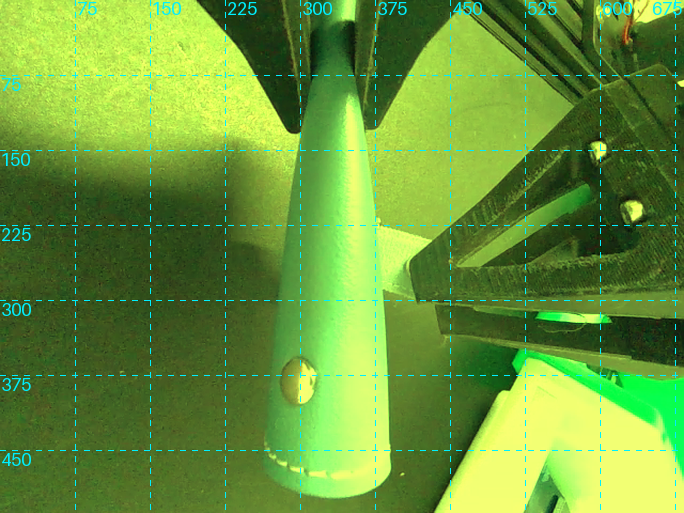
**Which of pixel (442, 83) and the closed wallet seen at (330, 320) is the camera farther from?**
pixel (442, 83)

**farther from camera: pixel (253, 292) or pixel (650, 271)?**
pixel (253, 292)

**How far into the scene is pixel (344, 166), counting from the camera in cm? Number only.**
6.3

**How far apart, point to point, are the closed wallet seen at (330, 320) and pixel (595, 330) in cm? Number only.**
11.5

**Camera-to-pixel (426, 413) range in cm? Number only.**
22.0

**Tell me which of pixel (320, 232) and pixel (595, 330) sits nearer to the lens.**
pixel (320, 232)

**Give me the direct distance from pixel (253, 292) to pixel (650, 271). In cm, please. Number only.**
12.4

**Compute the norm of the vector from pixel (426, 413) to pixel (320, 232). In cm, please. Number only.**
18.5

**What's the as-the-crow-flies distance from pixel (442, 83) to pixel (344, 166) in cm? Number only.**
20.1

